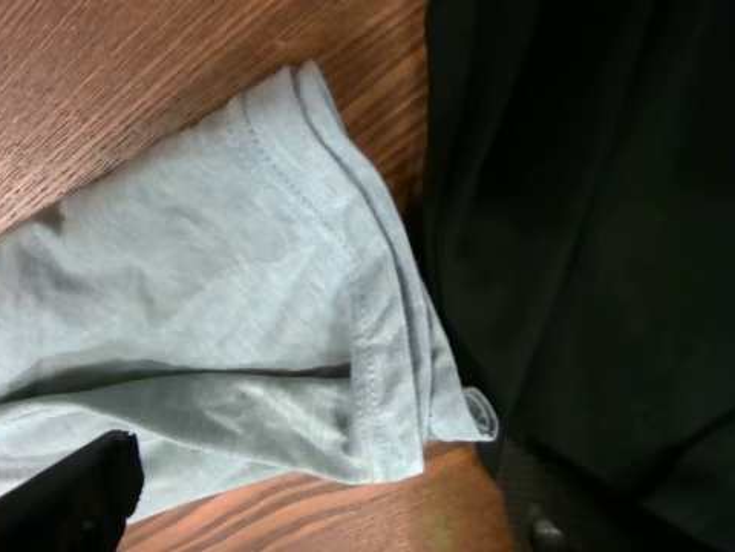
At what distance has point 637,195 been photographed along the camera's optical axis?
16.4 cm

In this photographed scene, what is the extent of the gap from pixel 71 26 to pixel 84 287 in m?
0.086

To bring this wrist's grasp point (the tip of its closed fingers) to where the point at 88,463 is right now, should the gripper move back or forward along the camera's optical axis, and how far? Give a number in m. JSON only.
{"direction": "back", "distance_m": 0.022}

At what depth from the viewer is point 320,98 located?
0.128m

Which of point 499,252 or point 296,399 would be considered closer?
point 499,252

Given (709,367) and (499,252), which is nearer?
(499,252)

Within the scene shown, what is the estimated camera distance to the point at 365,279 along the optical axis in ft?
0.543

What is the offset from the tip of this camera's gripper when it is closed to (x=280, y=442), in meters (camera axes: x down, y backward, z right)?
(0.030, -0.095, -0.024)

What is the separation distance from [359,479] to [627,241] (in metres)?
0.127

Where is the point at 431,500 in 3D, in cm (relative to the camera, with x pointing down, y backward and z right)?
(10.4, -23.5, 2.9)

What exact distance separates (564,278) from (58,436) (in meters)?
0.212

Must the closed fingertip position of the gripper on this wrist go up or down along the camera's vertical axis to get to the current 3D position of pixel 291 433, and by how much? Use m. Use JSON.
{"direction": "down", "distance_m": 0.026}

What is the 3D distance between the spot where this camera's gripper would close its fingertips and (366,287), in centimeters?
7.8

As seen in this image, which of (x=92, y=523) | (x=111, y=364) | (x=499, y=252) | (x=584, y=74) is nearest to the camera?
(x=92, y=523)

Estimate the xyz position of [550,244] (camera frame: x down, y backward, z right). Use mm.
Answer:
(-9, -154, 54)

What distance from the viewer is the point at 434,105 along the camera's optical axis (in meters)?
0.148

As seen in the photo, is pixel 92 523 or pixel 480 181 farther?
pixel 480 181

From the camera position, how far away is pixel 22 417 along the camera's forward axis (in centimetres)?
19.2

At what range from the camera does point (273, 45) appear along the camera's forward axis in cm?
14.5

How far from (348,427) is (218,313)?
6.4 centimetres

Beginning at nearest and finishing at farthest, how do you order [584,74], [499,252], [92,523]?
[92,523] < [584,74] < [499,252]

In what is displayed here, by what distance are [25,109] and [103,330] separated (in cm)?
8.0

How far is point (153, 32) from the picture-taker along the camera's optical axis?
0.142m

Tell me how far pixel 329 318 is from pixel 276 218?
0.145ft

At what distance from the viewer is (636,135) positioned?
0.501ft

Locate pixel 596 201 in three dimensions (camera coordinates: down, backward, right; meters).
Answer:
(-0.023, -0.158, 0.069)

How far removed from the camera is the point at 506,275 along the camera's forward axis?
0.527 ft
